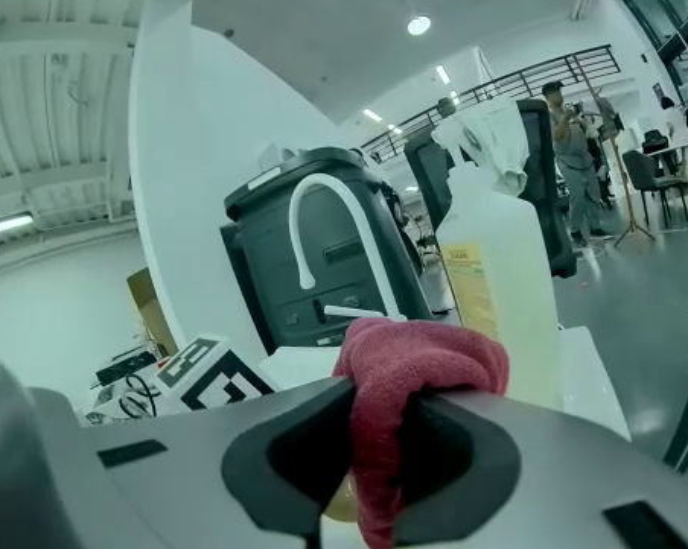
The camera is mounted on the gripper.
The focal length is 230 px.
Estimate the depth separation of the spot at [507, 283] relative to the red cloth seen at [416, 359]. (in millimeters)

75

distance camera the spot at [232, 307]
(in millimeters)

809

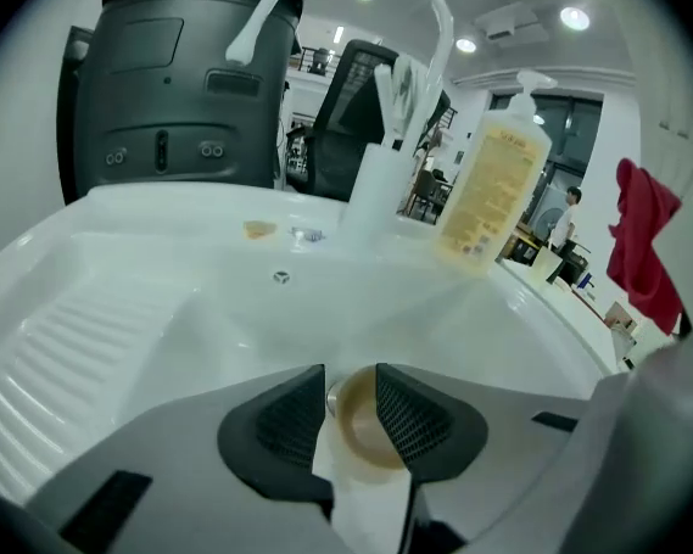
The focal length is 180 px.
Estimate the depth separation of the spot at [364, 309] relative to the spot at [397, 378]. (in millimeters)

129

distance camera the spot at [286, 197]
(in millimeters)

240

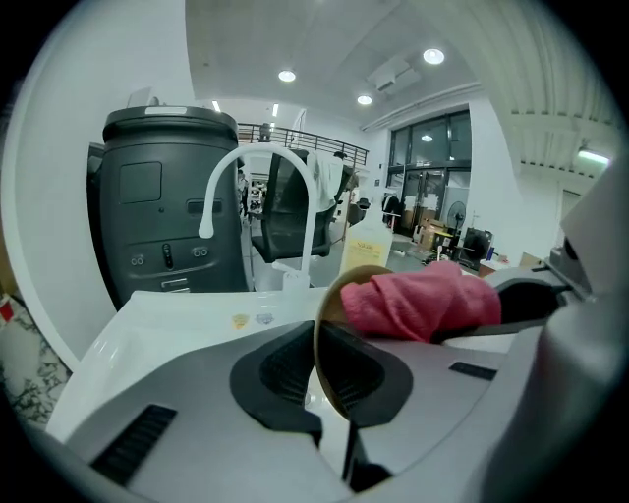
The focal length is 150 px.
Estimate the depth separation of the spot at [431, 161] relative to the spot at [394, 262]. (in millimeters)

1289

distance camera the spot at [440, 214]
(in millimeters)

4151

